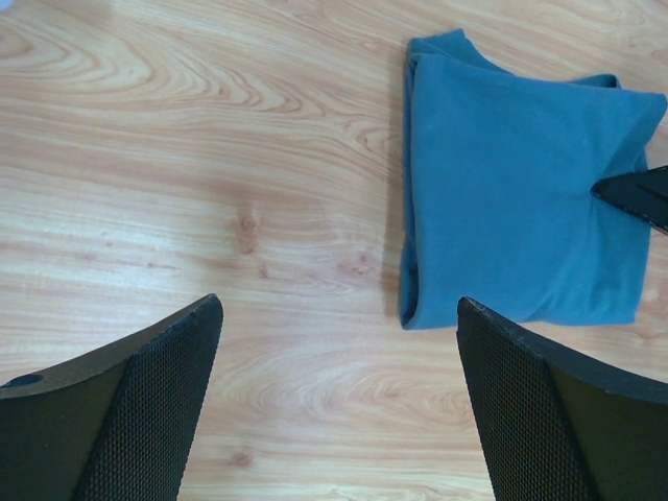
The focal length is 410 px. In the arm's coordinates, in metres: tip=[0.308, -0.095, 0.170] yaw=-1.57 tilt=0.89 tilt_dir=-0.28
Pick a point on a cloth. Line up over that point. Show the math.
Cloth: pixel (506, 151)
Spot straight below the gripper: (271, 276)
Gap right in the image ≈ 0.185 m
Gap up in the image ≈ 0.100 m
Image right, in the arm's axes = (cos(yaw), sin(yaw)) = (cos(-1.57), sin(-1.57)) = (0.001, -1.000)
Image up, in the arm's axes = (-sin(yaw), cos(yaw)) = (1.000, 0.001)
Move = gap right × image right + gap up × image up = 0.185 × (0.001, -1.000) + 0.100 × (1.000, 0.001) = (0.100, -0.185) m
Target = tip + move = (0.308, -0.095) + (0.100, -0.185) = (0.408, -0.280) m
Distance to move = √(0.100² + (-0.185)²) = 0.210 m
Lined up before moving (within 0.02 m)? 0.210 ≥ 0.02, so no
